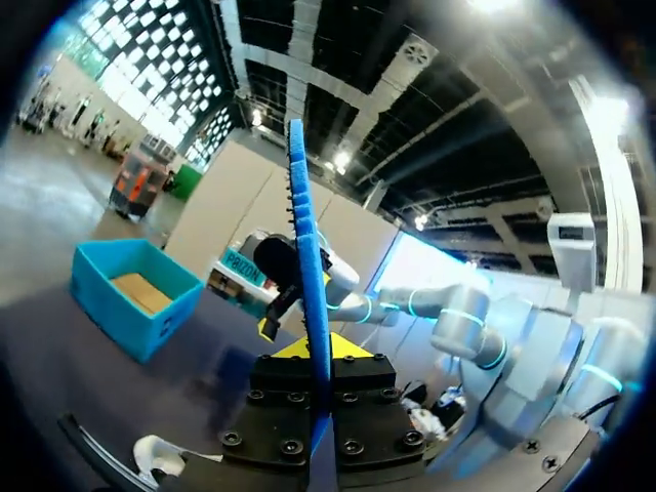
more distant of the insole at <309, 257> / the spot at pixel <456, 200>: The spot at pixel <456, 200>.
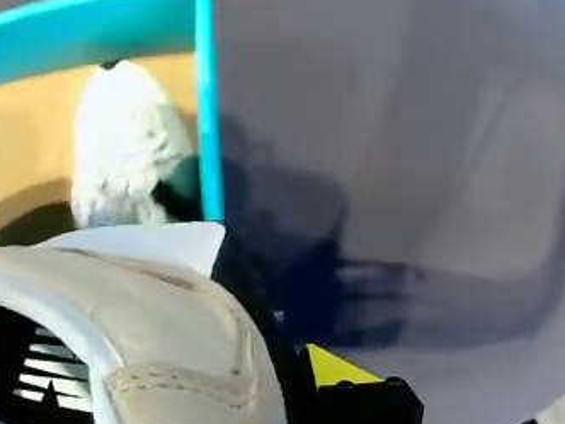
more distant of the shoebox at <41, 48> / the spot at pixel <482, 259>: The spot at pixel <482, 259>.
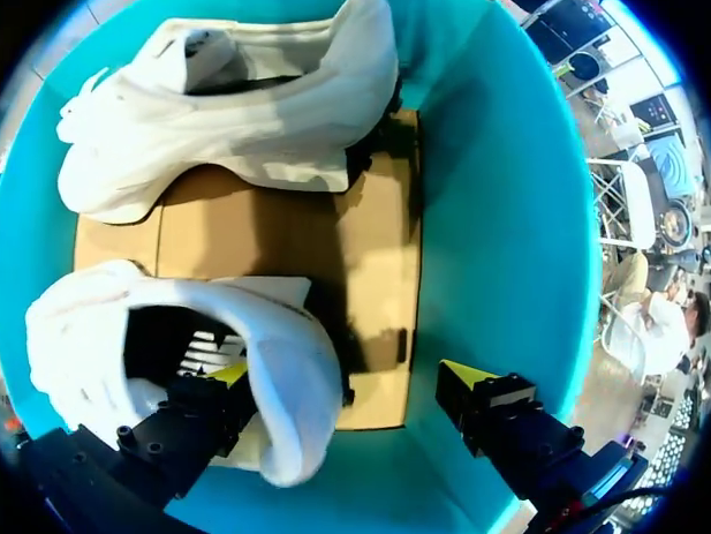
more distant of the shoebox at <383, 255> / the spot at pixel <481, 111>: The shoebox at <383, 255>.
